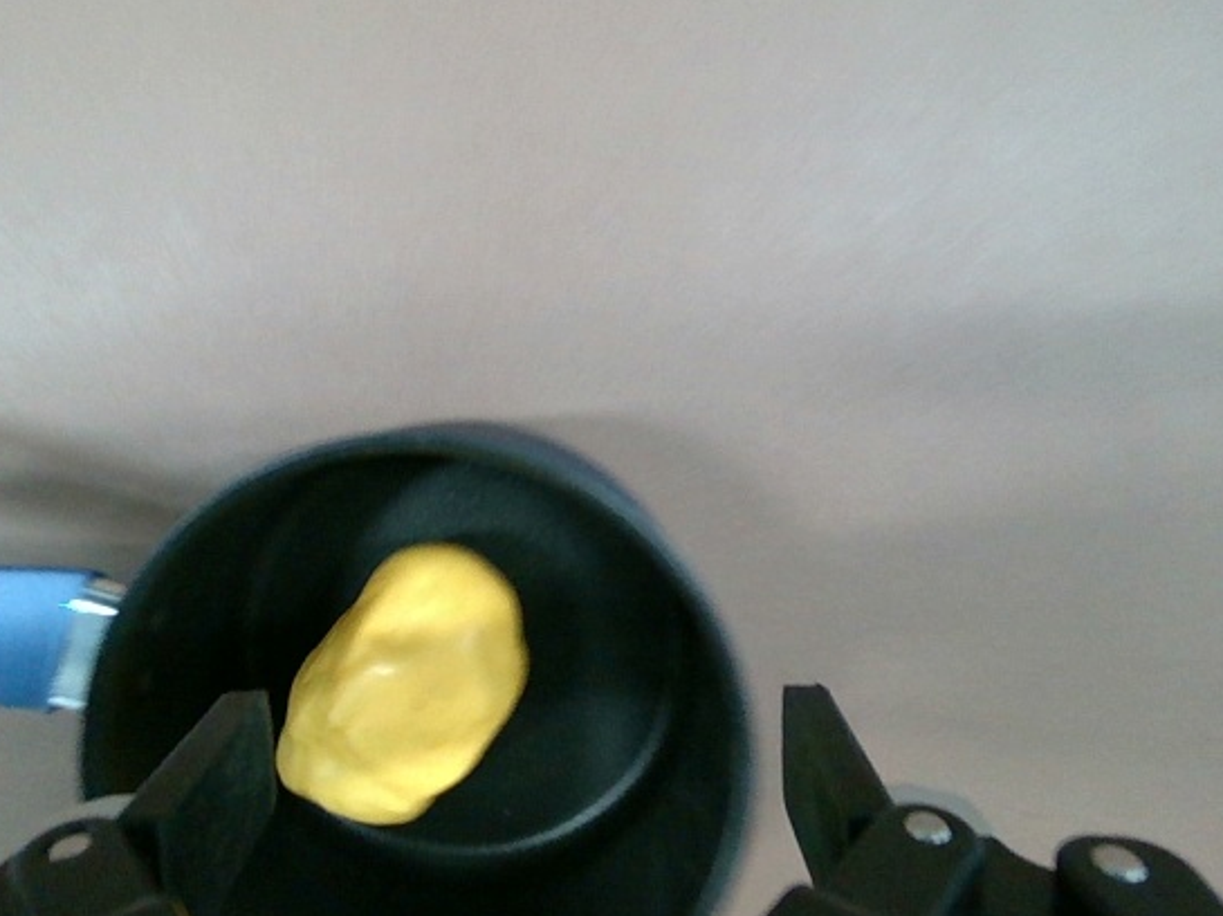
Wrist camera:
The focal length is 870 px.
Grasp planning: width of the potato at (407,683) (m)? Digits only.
0.056

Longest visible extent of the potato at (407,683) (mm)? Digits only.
79

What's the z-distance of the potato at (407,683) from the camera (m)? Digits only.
0.234

